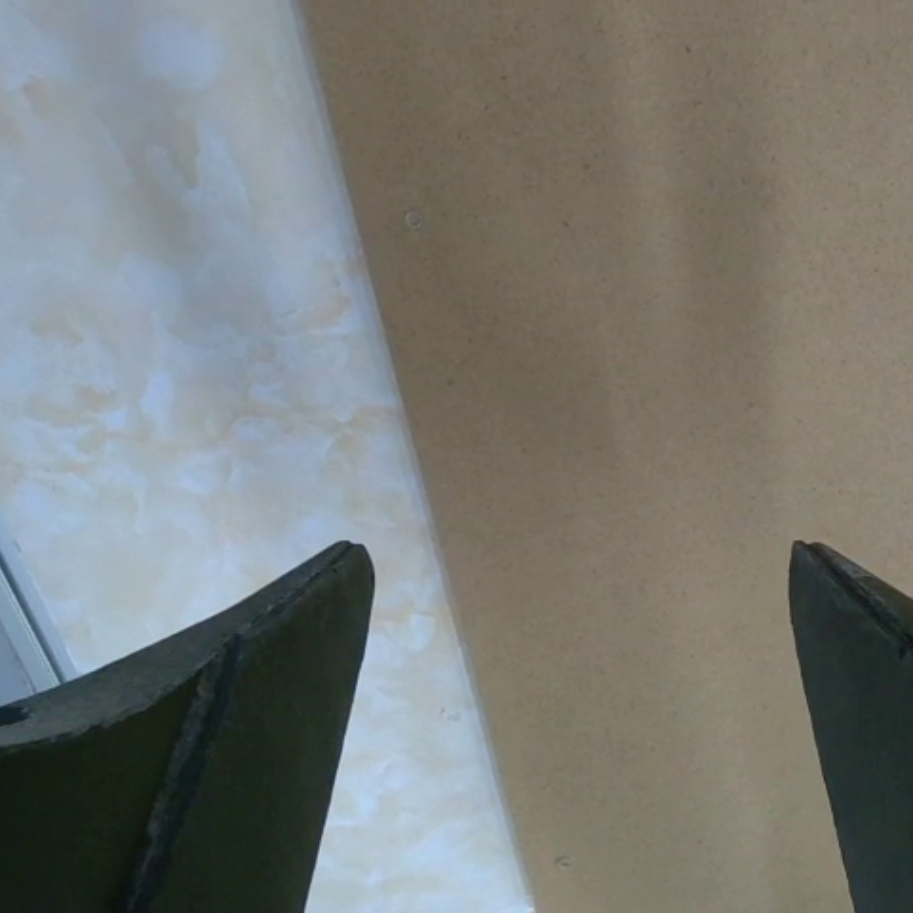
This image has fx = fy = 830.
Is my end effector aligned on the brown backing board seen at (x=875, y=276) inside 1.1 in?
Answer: no
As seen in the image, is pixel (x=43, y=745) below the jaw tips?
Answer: yes
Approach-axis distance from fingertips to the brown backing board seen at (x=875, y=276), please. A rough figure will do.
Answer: 7 cm
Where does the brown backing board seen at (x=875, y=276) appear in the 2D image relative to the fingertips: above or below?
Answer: above
